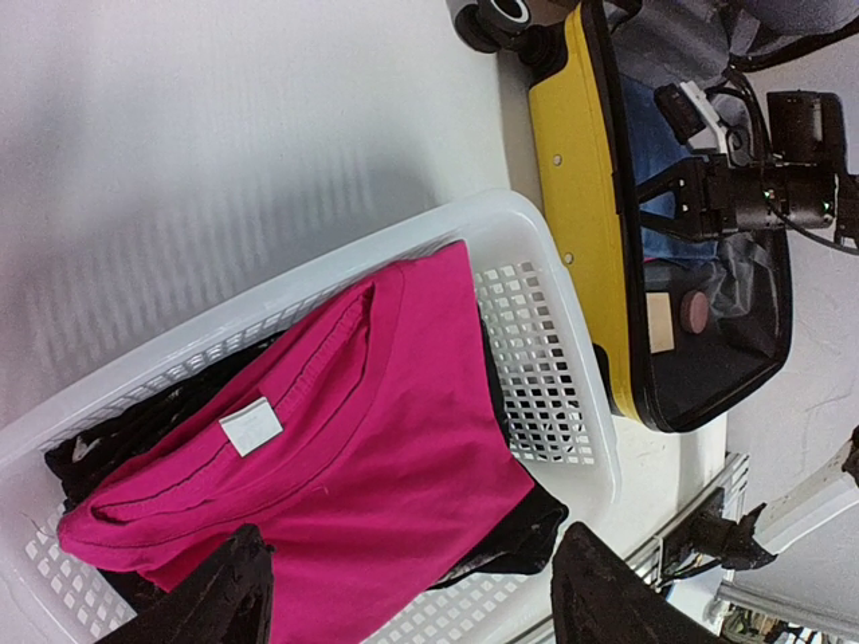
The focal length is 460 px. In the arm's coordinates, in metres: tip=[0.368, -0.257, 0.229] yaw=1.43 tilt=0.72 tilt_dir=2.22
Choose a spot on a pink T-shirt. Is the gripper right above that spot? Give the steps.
Pink T-shirt: at (389, 472)
Where the gripper would land: (267, 436)
Gap right in the picture ≈ 0.079 m
Gap up in the picture ≈ -0.034 m
Picture right, in the arm's axes = (cos(yaw), sin(yaw)) = (cos(1.43), sin(1.43)) = (0.140, 0.990)
Picture up, in the arm's axes = (-sin(yaw), cos(yaw)) = (-0.990, 0.140)
Move = gap right × picture right + gap up × picture up = 0.079 × (0.140, 0.990) + (-0.034) × (-0.990, 0.140) = (0.045, 0.073) m
Goal = tip + move = (0.368, -0.257) + (0.045, 0.073) = (0.413, -0.184) m
Distance to move = √(0.045² + 0.073²) = 0.086 m
Lined up (within 0.02 m)? 0.086 ≥ 0.02, so no
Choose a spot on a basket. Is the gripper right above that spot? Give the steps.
Basket: at (485, 609)
Where the gripper would land: (267, 436)
Gap right in the picture ≈ 0.135 m
Gap up in the picture ≈ -0.140 m
Picture right, in the arm's axes = (cos(yaw), sin(yaw)) = (cos(1.43), sin(1.43)) = (0.140, 0.990)
Picture up, in the arm's axes = (-sin(yaw), cos(yaw)) = (-0.990, 0.140)
Move = gap right × picture right + gap up × picture up = 0.135 × (0.140, 0.990) + (-0.140) × (-0.990, 0.140) = (0.158, 0.114) m
Goal = tip + move = (0.368, -0.257) + (0.158, 0.114) = (0.526, -0.143) m
Distance to move = √(0.158² + 0.114²) = 0.195 m
Lined up (within 0.02 m)? 0.195 ≥ 0.02, so no
